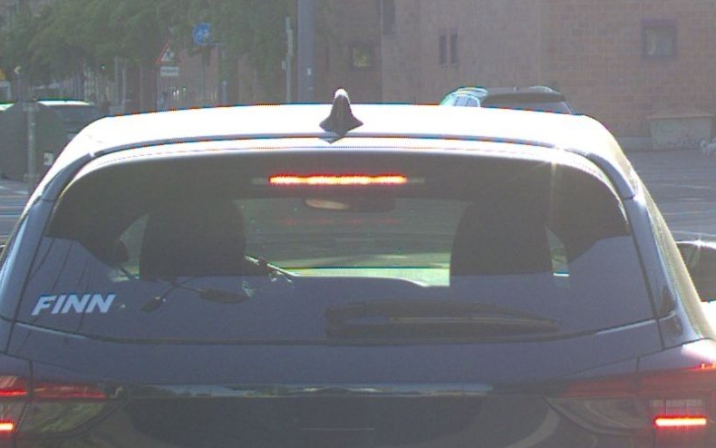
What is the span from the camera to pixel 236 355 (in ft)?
17.9

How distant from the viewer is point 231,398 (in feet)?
17.6

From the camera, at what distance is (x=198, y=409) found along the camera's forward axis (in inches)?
204

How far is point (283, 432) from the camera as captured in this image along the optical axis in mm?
5400

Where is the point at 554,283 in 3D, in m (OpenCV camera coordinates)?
(0.35, 0.11, 5.60)

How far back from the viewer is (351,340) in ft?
17.8

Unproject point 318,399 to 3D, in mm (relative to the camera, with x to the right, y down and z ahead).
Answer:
(-67, 295, 5282)

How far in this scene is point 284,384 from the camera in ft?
17.6

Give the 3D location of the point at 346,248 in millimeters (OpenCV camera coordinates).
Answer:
(-21, 46, 5692)

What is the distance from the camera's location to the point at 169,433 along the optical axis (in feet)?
17.5

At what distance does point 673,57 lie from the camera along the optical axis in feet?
244

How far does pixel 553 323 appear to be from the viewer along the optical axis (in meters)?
5.31
